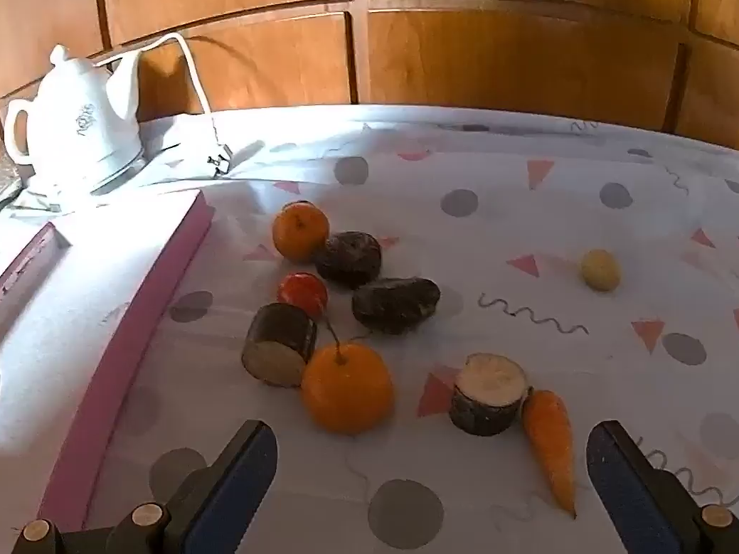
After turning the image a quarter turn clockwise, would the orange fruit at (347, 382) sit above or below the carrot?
above

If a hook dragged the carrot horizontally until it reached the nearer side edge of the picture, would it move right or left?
right

